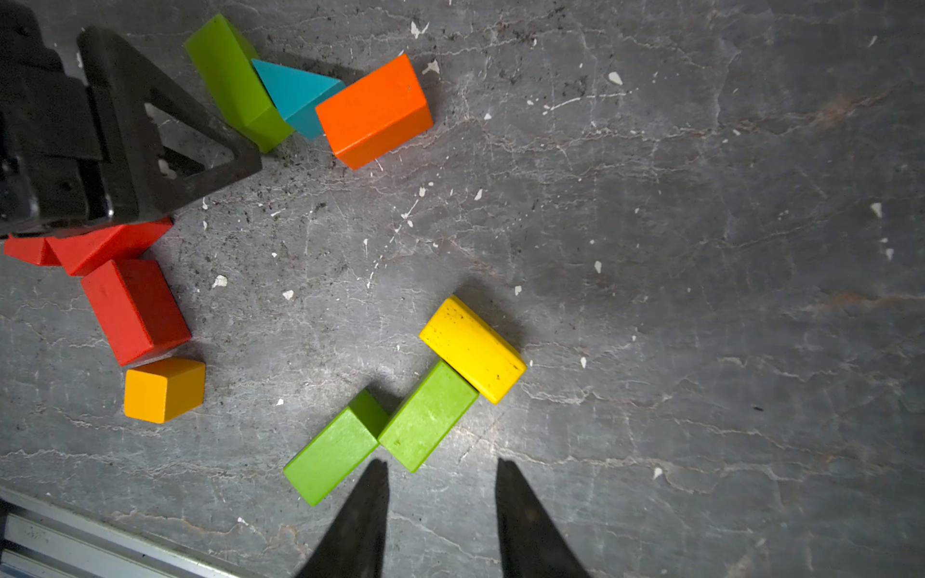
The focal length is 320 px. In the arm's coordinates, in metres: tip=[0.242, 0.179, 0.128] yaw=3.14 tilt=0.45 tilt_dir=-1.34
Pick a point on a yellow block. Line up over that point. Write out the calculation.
Yellow block: at (457, 334)
Going straight down, the gripper lands at: (467, 380)
Offset right in the image ≈ -0.005 m
Offset up in the image ≈ 0.024 m
Image right, in the arm's axes = (cos(yaw), sin(yaw)) = (cos(3.14), sin(3.14)) = (-1.000, 0.002)
Image up, in the arm's axes = (-sin(yaw), cos(yaw)) = (-0.002, -1.000)
Move = offset right × image right + offset up × image up = -0.005 × (-1.000, 0.002) + 0.024 × (-0.002, -1.000) = (0.005, -0.024) m
Target = tip + move = (0.242, 0.179) + (0.005, -0.024) = (0.247, 0.155) m
Distance to move = √(0.005² + (-0.024)²) = 0.025 m
Lined up already (within 0.02 m)? 0.025 ≥ 0.02, so no
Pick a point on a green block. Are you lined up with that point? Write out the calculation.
Green block: at (345, 442)
Going straight down, the gripper lands at: (467, 380)
Offset right in the image ≈ -0.072 m
Offset up in the image ≈ -0.038 m
Image right, in the arm's axes = (cos(yaw), sin(yaw)) = (cos(3.14), sin(3.14)) = (-1.000, 0.002)
Image up, in the arm's axes = (-sin(yaw), cos(yaw)) = (-0.002, -1.000)
Move = offset right × image right + offset up × image up = -0.072 × (-1.000, 0.002) + (-0.038) × (-0.002, -1.000) = (0.072, 0.038) m
Target = tip + move = (0.242, 0.179) + (0.072, 0.038) = (0.314, 0.217) m
Distance to move = √(0.072² + 0.038²) = 0.081 m
Lined up (within 0.02 m)? 0.081 ≥ 0.02, so no
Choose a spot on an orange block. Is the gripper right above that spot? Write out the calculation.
Orange block: at (377, 113)
Going straight down, the gripper lands at: (467, 380)
Offset right in the image ≈ -0.050 m
Offset up in the image ≈ 0.139 m
Image right, in the arm's axes = (cos(yaw), sin(yaw)) = (cos(3.14), sin(3.14)) = (-1.000, 0.002)
Image up, in the arm's axes = (-sin(yaw), cos(yaw)) = (-0.002, -1.000)
Move = offset right × image right + offset up × image up = -0.050 × (-1.000, 0.002) + 0.139 × (-0.002, -1.000) = (0.050, -0.139) m
Target = tip + move = (0.242, 0.179) + (0.050, -0.139) = (0.292, 0.040) m
Distance to move = √(0.050² + (-0.139)²) = 0.148 m
Lined up (within 0.02 m)? 0.148 ≥ 0.02, so no
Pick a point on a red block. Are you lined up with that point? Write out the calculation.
Red block: at (126, 290)
Going straight down, the gripper lands at: (467, 380)
Offset right in the image ≈ -0.217 m
Offset up in the image ≈ 0.046 m
Image right, in the arm's axes = (cos(yaw), sin(yaw)) = (cos(3.14), sin(3.14)) = (-1.000, 0.002)
Image up, in the arm's axes = (-sin(yaw), cos(yaw)) = (-0.002, -1.000)
Move = offset right × image right + offset up × image up = -0.217 × (-1.000, 0.002) + 0.046 × (-0.002, -1.000) = (0.217, -0.046) m
Target = tip + move = (0.242, 0.179) + (0.217, -0.046) = (0.459, 0.133) m
Distance to move = √(0.217² + (-0.046)²) = 0.222 m
Lined up (within 0.02 m)? 0.222 ≥ 0.02, so no
